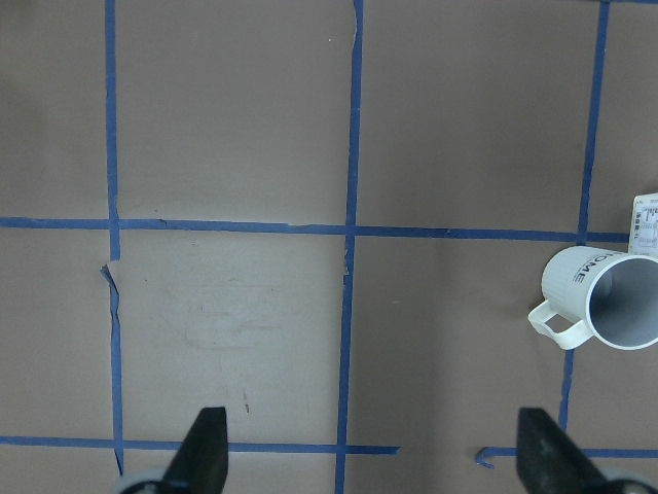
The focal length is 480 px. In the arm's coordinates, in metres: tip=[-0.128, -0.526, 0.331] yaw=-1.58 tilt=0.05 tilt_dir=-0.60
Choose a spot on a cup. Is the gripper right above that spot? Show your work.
Cup: at (604, 290)
Spot straight below the gripper: (338, 280)
Offset right in the picture ≈ 0.277 m
Offset up in the picture ≈ -0.016 m
Picture right, in the arm's axes = (cos(yaw), sin(yaw)) = (cos(-1.58), sin(-1.58)) = (-0.009, -1.000)
Picture up, in the arm's axes = (-sin(yaw), cos(yaw)) = (1.000, -0.009)
Move = offset right × picture right + offset up × picture up = 0.277 × (-0.009, -1.000) + (-0.016) × (1.000, -0.009) = (-0.018, -0.277) m
New position = tip + move = (-0.128, -0.526) + (-0.018, -0.277) = (-0.146, -0.803) m
Length of the move = √((-0.018)² + (-0.277)²) = 0.278 m
Lined up (within 0.02 m)? 0.278 ≥ 0.02, so no
